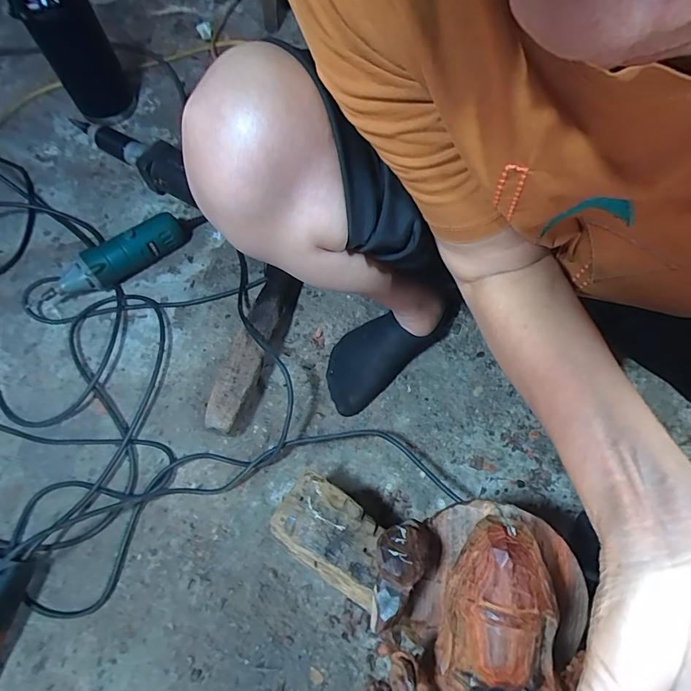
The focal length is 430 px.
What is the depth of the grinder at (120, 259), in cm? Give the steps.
Edge pixels: (53, 294), (204, 219)
True span ≈ 25.3 cm
Apparent span = √((204 - 53)² + (294 - 219)²) = 169 px
Depth = focal length · true span / apparent span = 430 · 25.3 / 169 = 64.4 cm
